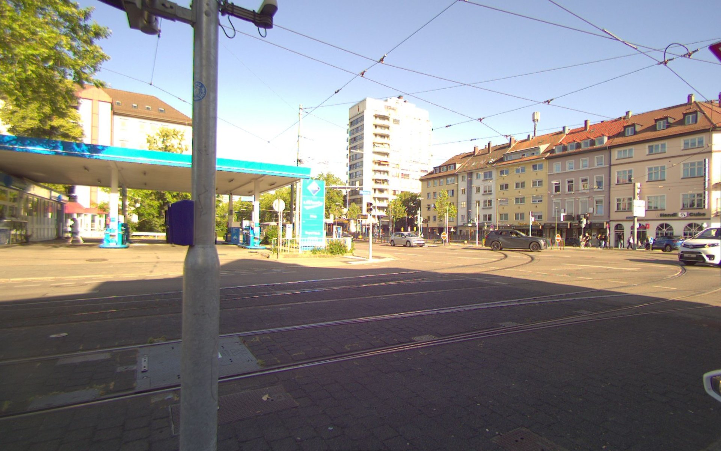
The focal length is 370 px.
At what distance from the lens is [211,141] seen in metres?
1.72

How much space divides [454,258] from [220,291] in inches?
525

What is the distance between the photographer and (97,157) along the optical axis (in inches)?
761

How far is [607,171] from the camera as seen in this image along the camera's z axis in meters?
54.9

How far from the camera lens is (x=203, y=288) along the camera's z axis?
8152 mm

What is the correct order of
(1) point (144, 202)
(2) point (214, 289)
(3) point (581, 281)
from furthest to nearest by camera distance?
1. (1) point (144, 202)
2. (3) point (581, 281)
3. (2) point (214, 289)

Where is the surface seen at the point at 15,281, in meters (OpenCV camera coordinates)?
(-9.03, 1.34, 9.61)

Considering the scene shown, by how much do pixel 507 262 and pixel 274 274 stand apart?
10.2 m

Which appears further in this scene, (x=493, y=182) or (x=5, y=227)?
(x=493, y=182)

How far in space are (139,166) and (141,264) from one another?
11.0 m

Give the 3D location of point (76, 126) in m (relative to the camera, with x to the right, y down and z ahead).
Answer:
(-34.49, -11.73, 44.42)

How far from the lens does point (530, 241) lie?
2868cm

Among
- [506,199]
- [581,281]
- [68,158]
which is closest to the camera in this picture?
[581,281]

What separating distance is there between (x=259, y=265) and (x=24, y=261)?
8522 millimetres

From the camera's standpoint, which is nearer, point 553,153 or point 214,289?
point 214,289

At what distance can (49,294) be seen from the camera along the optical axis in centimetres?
733

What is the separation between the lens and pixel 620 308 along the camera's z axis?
6.76 metres

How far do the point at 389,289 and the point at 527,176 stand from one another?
65738 millimetres

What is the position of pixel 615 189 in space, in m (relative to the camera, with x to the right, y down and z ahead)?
(36.81, -5.43, 53.99)

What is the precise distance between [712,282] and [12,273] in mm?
20666

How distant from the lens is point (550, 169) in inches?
2463

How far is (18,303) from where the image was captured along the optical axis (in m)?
6.38
